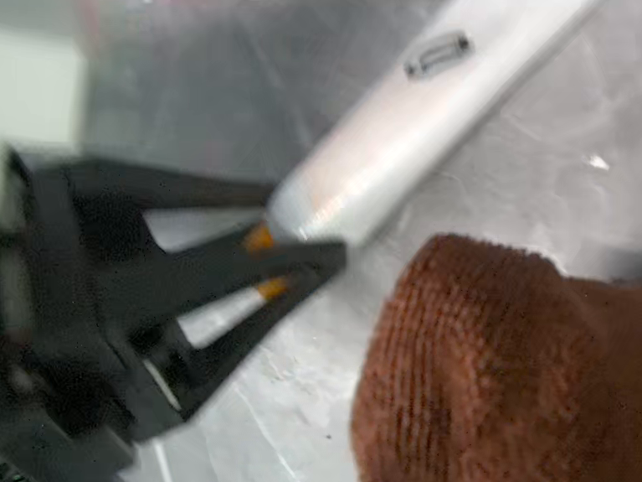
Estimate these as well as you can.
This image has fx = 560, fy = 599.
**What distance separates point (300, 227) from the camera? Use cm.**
22.1 centimetres

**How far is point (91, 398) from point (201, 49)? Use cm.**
24.3 centimetres

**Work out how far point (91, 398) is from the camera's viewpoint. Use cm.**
18.7 centimetres

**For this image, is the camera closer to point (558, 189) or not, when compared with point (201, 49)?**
Yes

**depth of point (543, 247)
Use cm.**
18.3 centimetres

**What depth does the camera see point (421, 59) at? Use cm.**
19.5 centimetres

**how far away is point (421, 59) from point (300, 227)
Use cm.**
7.3 centimetres

